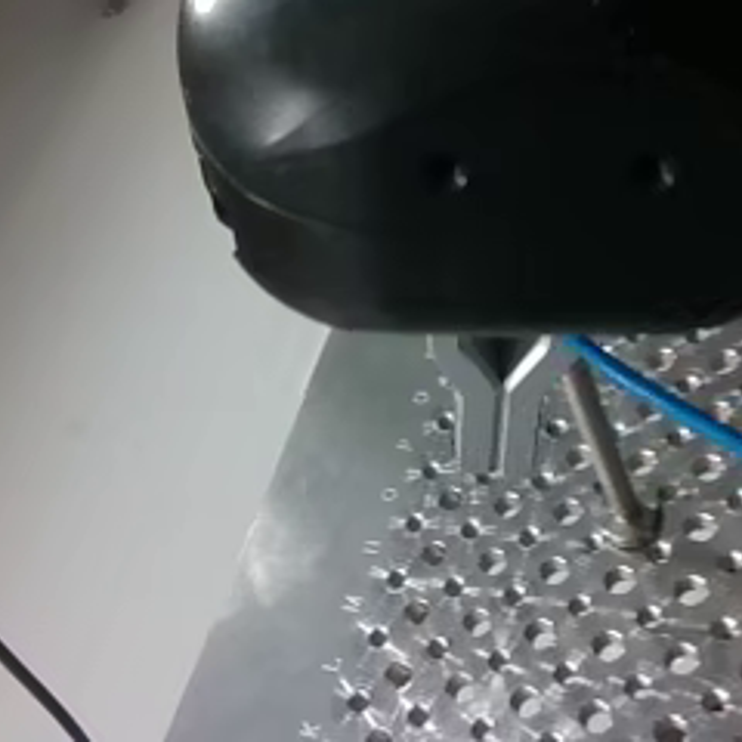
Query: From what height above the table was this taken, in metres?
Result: 0.249 m.
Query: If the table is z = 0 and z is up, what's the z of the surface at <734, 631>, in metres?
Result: 0.000 m.
